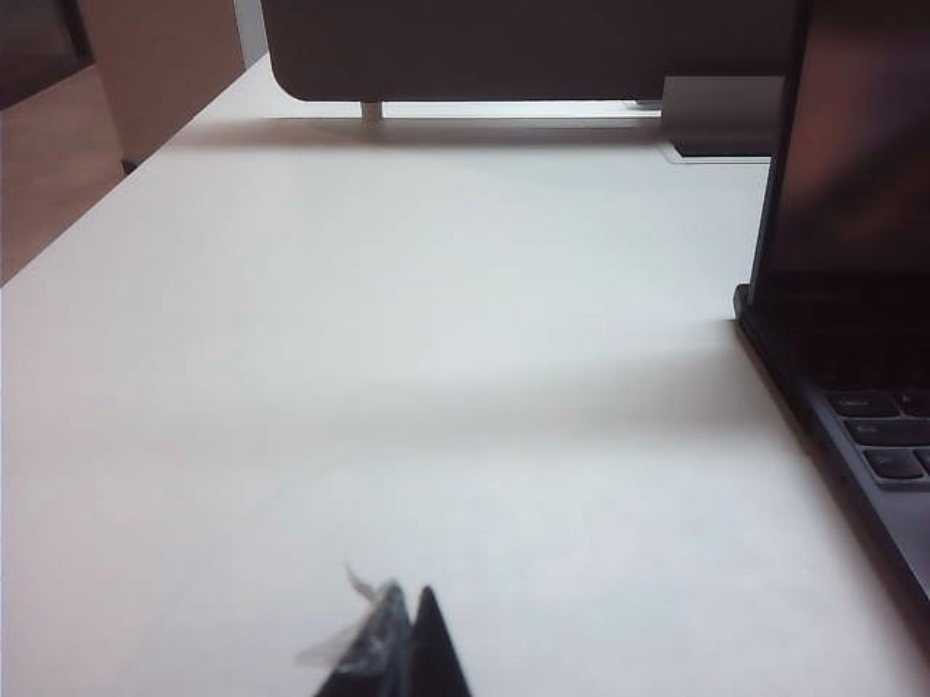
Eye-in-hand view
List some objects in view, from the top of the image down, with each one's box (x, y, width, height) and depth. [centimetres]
1. black laptop: [735, 0, 195, 617], 36.6 cm
2. black monitor: [263, 0, 532, 102], 68.9 cm
3. black monitor: [754, 0, 176, 302], 34.8 cm

